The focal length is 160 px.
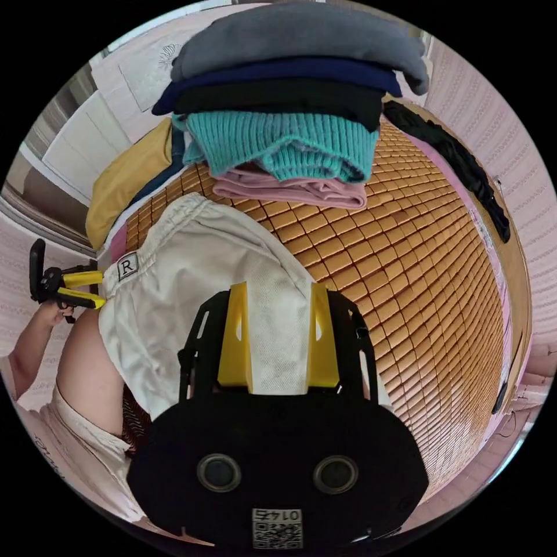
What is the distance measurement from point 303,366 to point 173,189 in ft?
1.312

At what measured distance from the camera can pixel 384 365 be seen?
0.199m

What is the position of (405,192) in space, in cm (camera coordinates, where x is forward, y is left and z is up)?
(24.8, -26.5, 19.4)

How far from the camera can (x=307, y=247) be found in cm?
23.0

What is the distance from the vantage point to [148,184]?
0.215m

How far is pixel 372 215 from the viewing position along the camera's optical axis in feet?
0.773

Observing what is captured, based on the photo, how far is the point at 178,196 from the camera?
0.837 ft

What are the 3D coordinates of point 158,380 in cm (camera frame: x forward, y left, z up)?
(19.8, 20.4, -16.0)

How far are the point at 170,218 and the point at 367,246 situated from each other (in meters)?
0.337

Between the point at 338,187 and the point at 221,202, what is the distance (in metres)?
0.188

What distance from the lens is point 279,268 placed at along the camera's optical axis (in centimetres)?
21.4

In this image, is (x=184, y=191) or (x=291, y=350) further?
(x=184, y=191)

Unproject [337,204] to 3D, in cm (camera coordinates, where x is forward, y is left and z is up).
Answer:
(22.9, -9.0, 12.5)

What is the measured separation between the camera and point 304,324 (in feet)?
0.679

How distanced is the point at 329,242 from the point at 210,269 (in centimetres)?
17.7

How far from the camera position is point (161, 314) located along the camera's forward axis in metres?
0.215

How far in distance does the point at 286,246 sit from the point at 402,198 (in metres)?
0.266

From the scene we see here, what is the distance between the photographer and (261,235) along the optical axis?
224mm

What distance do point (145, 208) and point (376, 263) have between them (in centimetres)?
46.2
